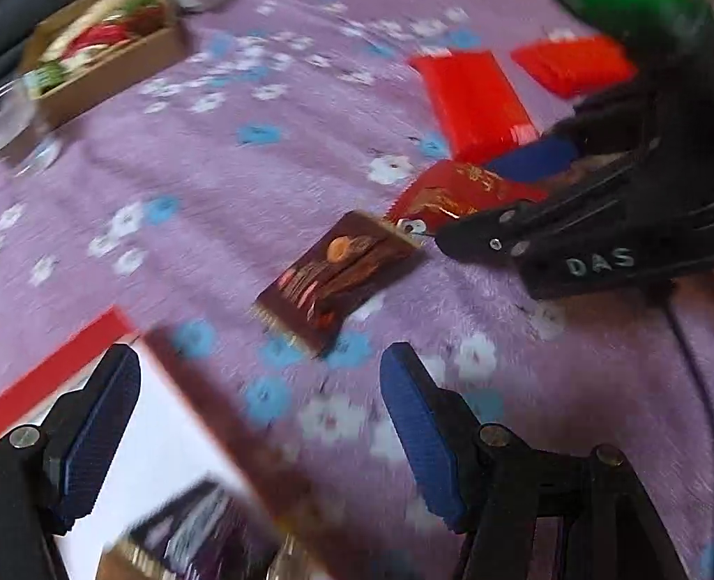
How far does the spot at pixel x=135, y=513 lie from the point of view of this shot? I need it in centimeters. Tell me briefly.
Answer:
Roughly 15.3 cm.
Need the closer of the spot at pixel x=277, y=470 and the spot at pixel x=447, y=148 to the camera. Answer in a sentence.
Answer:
The spot at pixel x=277, y=470 is in front.
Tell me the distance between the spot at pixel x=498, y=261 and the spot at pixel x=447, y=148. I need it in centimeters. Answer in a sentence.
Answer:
That's roughly 7.8 cm.
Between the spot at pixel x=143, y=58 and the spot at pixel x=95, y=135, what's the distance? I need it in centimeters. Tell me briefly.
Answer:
Best guess: 9.1 cm.
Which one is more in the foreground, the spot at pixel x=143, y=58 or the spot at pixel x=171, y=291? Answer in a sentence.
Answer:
The spot at pixel x=171, y=291 is closer to the camera.
